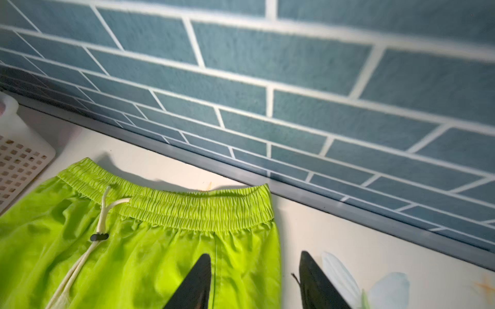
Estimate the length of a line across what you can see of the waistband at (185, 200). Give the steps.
Actual size ≈ 31.1 cm
Edge pixels: (67, 183), (273, 213)
Apparent size = sqrt((273 - 67)^2 + (213 - 183)^2) = 208 px
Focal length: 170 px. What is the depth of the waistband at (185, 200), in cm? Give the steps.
Depth = focal length * actual size / apparent size = 170 * 31.1 / 208 = 25.4 cm
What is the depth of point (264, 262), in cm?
20.7
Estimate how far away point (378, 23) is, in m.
0.084
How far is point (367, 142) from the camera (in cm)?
15.2
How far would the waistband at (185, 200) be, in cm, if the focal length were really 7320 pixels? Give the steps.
Depth = focal length * actual size / apparent size = 7320 * 31.1 / 208 = 1094.5 cm
